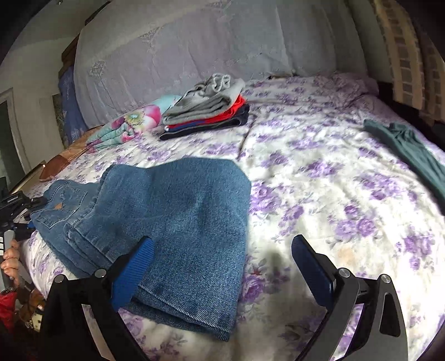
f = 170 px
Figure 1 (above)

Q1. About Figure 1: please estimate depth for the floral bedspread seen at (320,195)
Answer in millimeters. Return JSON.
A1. {"value_mm": 159}

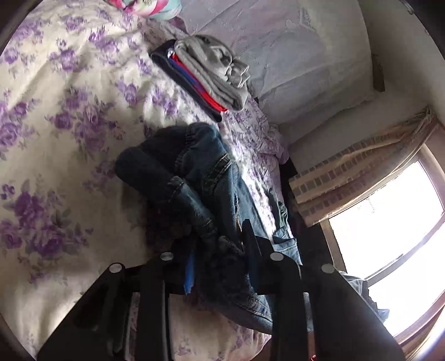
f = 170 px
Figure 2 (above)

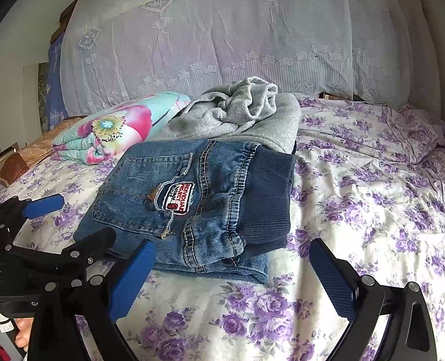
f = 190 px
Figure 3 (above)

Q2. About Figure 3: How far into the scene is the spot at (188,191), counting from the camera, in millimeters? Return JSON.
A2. {"value_mm": 198}

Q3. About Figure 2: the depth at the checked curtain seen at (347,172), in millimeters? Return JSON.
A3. {"value_mm": 730}

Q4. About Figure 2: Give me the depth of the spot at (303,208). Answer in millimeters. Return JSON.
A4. {"value_mm": 878}

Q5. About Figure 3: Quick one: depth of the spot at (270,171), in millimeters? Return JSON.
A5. {"value_mm": 179}

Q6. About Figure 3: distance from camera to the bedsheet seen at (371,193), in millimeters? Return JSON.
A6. {"value_mm": 243}

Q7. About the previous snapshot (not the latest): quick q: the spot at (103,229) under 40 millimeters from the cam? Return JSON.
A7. {"value": false}

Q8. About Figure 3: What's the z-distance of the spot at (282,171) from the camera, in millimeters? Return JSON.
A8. {"value_mm": 179}

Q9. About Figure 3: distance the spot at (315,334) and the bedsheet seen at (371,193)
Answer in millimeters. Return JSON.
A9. {"value_mm": 248}

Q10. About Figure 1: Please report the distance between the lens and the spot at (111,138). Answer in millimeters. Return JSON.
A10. {"value_mm": 614}

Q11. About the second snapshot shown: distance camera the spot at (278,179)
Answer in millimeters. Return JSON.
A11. {"value_mm": 905}

